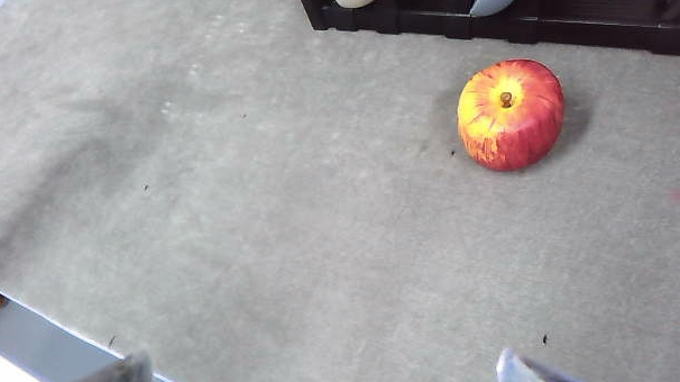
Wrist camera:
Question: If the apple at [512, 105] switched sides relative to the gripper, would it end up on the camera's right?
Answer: no

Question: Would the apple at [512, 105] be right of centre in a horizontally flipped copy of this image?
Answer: no

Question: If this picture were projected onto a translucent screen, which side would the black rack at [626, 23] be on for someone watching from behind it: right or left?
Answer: left

